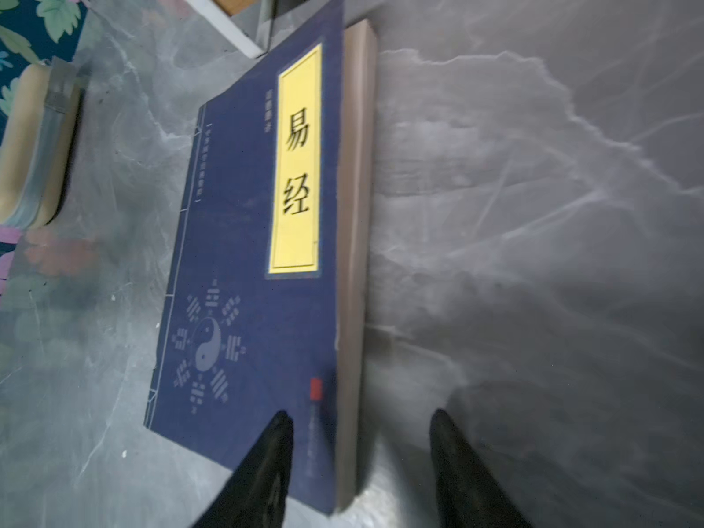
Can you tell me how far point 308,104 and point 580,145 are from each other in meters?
0.10

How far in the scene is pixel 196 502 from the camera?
15.0 cm

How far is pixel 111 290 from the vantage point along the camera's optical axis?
0.770 feet

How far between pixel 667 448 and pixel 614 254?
0.153 feet

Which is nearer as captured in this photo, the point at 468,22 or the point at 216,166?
the point at 468,22

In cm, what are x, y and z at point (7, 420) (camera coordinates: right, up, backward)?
(-32.8, -13.9, -29.4)

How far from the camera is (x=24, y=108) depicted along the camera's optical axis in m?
0.32

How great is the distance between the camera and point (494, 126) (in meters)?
0.11

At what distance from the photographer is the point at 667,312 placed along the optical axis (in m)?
0.08

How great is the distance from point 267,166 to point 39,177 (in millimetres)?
328

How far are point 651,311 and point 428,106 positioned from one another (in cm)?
9.8

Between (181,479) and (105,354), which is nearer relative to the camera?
(181,479)

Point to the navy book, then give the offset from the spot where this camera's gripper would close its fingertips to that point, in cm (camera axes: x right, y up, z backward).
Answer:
(236, 219), offset (-6.0, 7.0, -5.9)

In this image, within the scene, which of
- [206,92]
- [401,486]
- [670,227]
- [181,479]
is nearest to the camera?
[670,227]

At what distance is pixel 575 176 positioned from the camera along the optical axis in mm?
92

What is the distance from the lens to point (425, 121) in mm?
121

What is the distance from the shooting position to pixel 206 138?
0.613 feet

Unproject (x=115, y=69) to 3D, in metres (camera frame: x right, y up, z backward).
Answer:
(-0.261, 0.202, -0.326)
